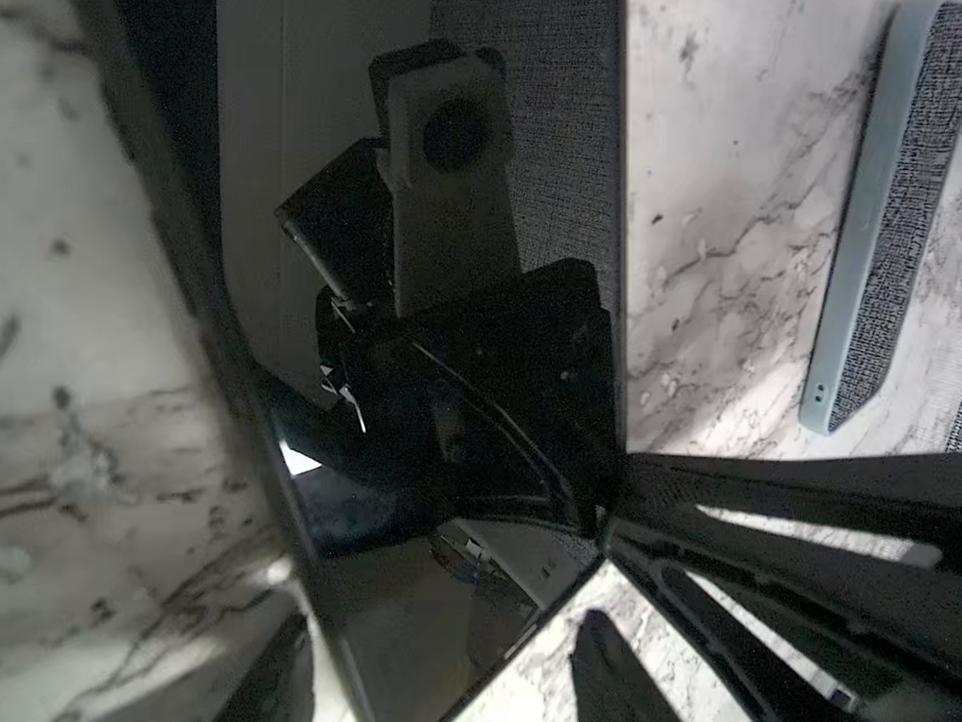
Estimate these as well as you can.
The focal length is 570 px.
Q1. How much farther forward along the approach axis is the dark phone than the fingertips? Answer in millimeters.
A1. 14

